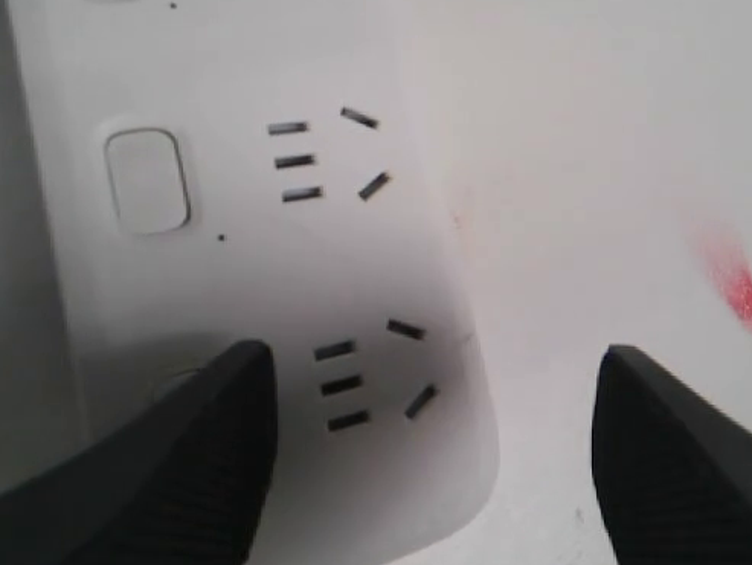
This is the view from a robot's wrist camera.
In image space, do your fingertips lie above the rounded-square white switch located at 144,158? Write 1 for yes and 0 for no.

0

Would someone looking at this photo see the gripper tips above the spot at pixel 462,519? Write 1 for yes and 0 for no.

1

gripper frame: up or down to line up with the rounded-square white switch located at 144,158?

up

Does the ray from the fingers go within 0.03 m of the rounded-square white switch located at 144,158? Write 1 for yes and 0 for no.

0

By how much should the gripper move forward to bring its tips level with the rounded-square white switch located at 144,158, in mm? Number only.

21

